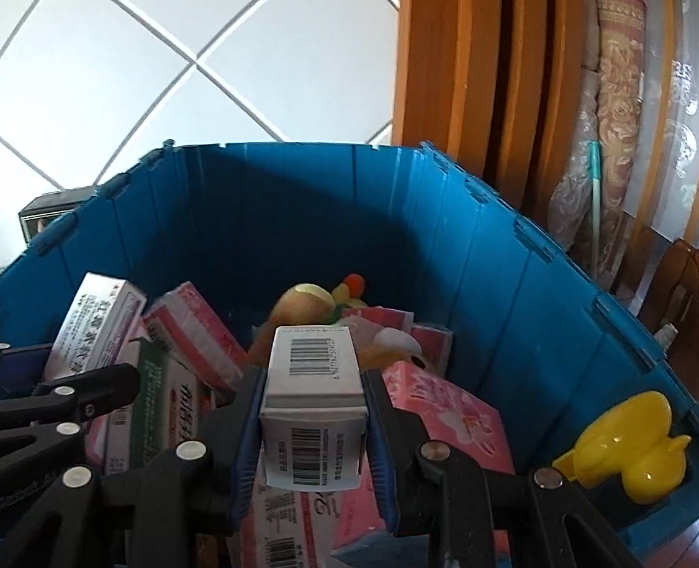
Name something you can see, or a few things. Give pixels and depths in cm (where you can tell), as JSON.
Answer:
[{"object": "yellow duck", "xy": [627, 449]}, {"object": "white barcoded box", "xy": [313, 402], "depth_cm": 10.1}]

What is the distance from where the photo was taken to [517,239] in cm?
29.1

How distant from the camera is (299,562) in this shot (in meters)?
0.154

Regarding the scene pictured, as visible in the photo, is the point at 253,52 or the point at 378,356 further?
the point at 253,52

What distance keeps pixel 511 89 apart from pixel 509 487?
881mm

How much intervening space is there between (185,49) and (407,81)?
0.462m

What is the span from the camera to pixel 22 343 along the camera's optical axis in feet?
0.569

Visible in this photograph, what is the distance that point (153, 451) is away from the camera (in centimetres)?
16.7

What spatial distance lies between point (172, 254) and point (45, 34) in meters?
0.644

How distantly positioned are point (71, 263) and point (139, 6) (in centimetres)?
66.7

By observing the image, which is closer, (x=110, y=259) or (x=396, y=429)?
(x=396, y=429)

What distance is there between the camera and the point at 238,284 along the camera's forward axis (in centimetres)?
61.6

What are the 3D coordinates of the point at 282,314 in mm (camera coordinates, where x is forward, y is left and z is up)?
(273, 48, -22)

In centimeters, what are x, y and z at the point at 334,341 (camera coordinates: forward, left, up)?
(13.1, 0.5, -2.0)

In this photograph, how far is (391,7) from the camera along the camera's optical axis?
0.691m

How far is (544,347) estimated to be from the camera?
246mm

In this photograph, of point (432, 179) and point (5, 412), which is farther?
point (432, 179)

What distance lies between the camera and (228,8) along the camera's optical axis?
0.604 m
